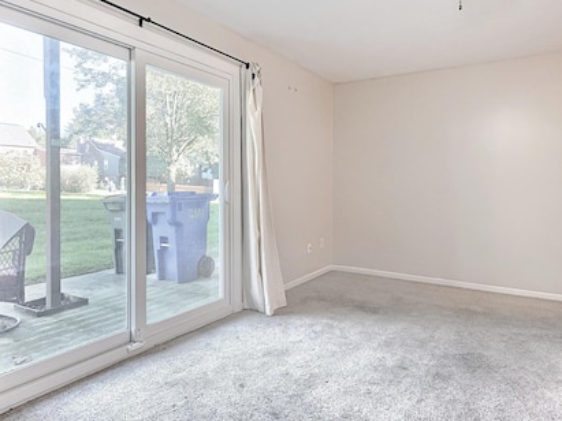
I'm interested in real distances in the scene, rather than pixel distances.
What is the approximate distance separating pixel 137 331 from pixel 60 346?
1.51 feet

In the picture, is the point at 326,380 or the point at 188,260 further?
the point at 188,260

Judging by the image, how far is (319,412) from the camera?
1.91 metres

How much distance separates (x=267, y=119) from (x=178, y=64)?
1.11 metres

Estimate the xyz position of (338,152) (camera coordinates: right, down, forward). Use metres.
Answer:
(0.75, -0.77, 4.91)

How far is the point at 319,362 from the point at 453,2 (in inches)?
102

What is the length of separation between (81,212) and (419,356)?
7.53ft

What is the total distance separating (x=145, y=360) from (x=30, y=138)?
1.48 meters

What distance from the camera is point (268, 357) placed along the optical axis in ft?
8.21

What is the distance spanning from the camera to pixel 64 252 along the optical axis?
2.25 meters

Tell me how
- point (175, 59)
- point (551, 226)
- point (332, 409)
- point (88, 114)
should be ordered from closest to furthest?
point (332, 409) < point (88, 114) < point (175, 59) < point (551, 226)

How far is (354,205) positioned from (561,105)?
236 centimetres

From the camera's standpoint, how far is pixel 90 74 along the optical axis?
2.31 meters

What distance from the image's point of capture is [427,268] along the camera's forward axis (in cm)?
440

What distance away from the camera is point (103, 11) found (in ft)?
7.39

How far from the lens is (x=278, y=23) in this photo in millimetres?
3015

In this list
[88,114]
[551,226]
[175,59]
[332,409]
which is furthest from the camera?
[551,226]

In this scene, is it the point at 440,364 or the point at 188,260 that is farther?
the point at 188,260

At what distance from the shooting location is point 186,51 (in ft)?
9.25

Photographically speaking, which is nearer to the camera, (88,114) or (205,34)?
(88,114)

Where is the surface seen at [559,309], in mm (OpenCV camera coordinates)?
(2498, 878, 3420)

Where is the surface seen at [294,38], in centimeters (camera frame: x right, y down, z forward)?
(13, -155, 334)

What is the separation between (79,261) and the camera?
7.64ft
